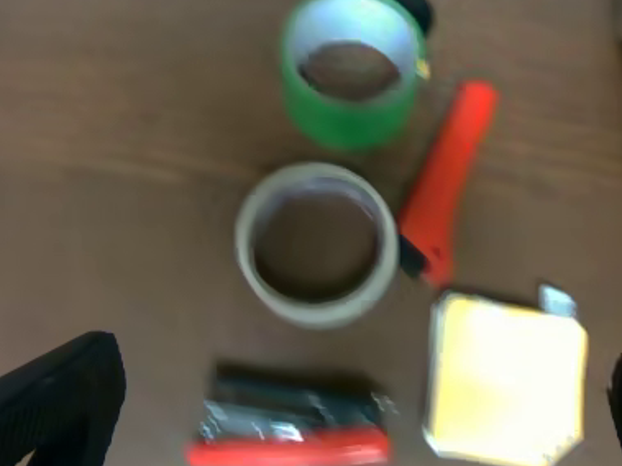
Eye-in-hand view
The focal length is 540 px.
[request] is the white tape roll located at x=307, y=178 too wide for a gripper opening of 70 millimetres? Reply YES or NO.
[reply] YES
[request] Which 3D move takes the green-edged tape roll located at x=348, y=13 to the white tape roll located at x=307, y=178, stated as camera left/right, up/down and forward/back distances?
[reply] 24 millimetres to the left; 106 millimetres down; 18 millimetres back
